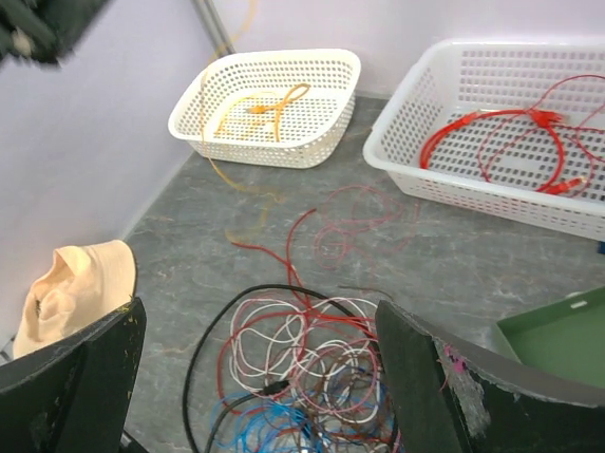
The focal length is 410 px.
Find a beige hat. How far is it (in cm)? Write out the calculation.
Position in the image: (90, 280)
Edge pixels: (23, 311), (132, 257)
Size in pixels = √((132 - 23)² + (311 - 257)²) = 122 px
Real size ≈ 21.0 cm
Depth = focal length · real size / size in pixels = 410 · 21.0 / 122 = 70.6 cm
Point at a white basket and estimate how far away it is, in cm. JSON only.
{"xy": [458, 78], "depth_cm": 64.7}
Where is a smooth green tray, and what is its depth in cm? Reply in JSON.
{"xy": [556, 338], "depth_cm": 46.0}
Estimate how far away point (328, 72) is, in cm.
77.4
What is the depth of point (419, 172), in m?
0.51
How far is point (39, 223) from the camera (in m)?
0.74
